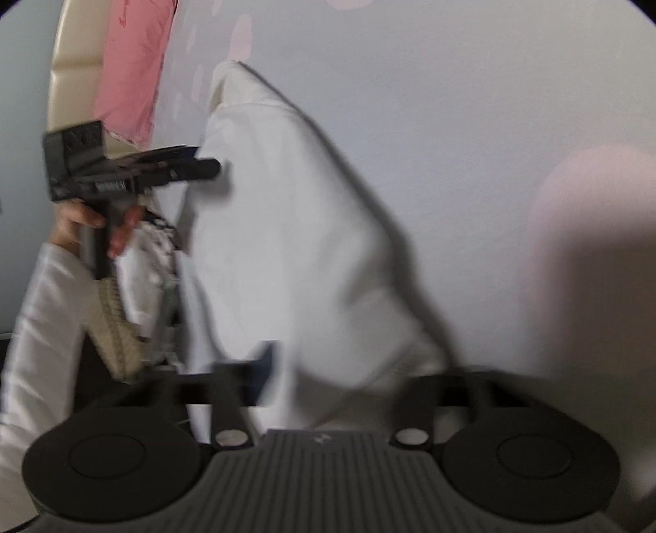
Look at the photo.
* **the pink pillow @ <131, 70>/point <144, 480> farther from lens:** The pink pillow @ <131, 70>
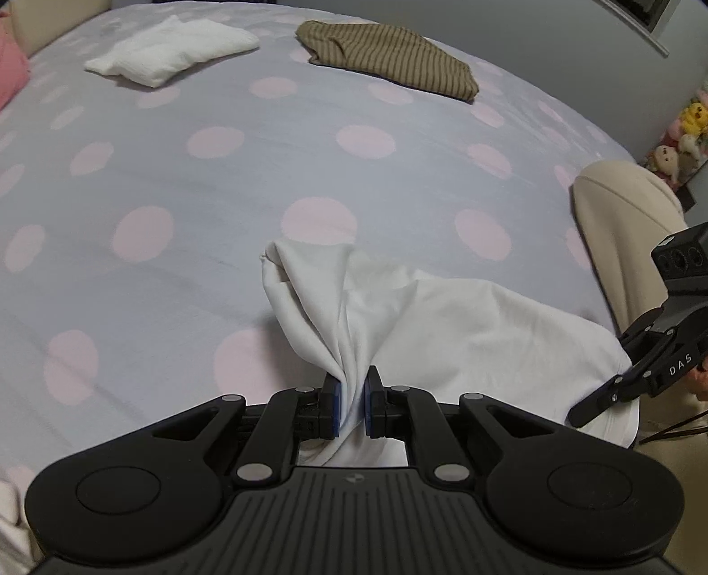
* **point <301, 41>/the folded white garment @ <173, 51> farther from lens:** Point <301, 41>
